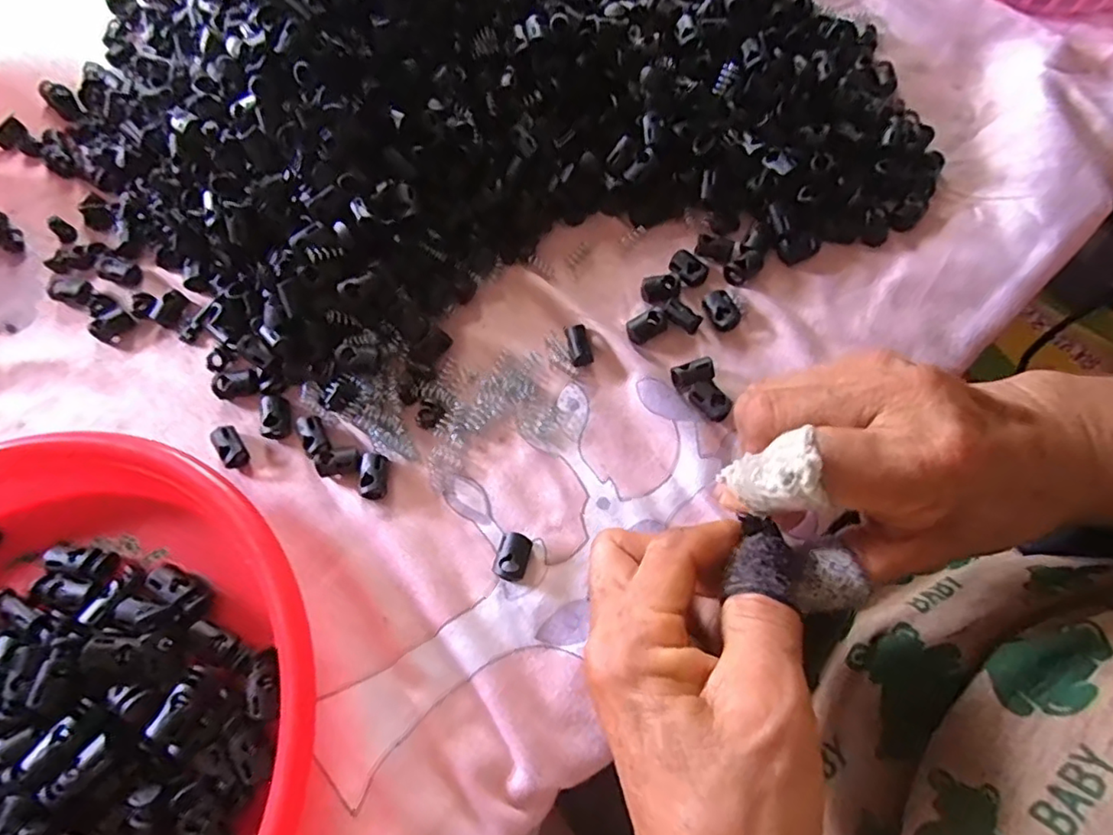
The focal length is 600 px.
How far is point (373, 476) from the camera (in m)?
0.274
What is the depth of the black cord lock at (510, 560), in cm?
26.3
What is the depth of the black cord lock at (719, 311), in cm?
30.6
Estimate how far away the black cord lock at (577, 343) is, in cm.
29.9
